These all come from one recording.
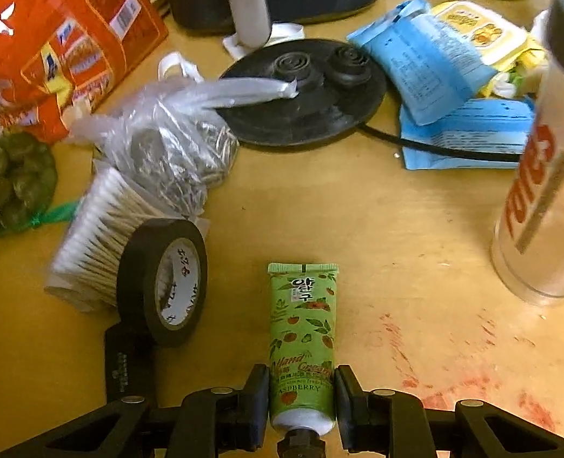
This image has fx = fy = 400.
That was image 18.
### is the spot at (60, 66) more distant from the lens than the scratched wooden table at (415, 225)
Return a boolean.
true

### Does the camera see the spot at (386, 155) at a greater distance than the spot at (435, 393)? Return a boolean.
true

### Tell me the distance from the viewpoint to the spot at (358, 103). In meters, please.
0.300

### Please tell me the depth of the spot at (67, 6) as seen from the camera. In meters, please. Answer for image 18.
0.301

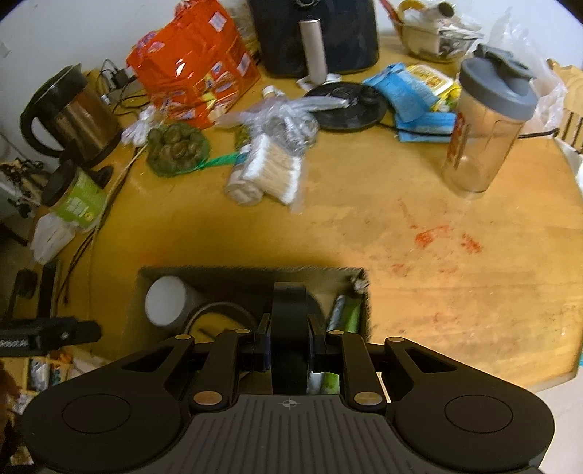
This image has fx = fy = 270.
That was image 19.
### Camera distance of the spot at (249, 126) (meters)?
0.380

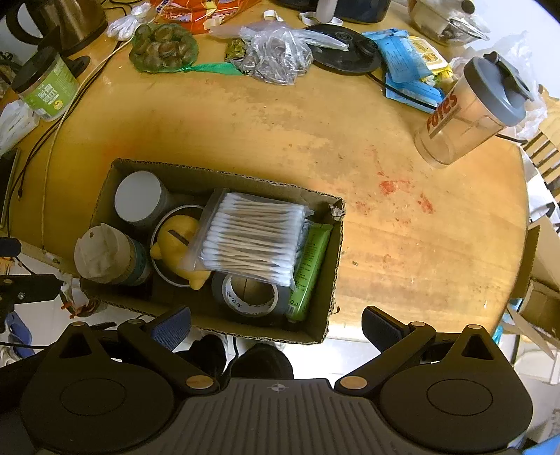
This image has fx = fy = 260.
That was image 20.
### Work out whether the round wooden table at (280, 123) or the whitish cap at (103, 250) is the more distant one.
round wooden table

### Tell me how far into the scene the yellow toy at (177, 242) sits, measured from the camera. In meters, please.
0.226

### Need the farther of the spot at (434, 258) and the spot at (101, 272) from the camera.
spot at (434, 258)

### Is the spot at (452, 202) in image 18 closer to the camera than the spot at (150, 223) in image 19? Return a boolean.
true

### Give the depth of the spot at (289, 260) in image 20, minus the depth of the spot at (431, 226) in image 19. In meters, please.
-0.101

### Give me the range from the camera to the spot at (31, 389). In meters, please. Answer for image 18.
0.242

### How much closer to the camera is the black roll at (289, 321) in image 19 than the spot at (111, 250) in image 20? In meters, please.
0.067

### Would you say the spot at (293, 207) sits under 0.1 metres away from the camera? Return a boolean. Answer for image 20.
false

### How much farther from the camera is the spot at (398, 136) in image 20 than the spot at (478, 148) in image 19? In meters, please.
0.104

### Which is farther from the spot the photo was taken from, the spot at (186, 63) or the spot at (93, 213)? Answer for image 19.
spot at (93, 213)

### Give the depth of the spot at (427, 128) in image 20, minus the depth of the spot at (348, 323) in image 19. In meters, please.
0.066

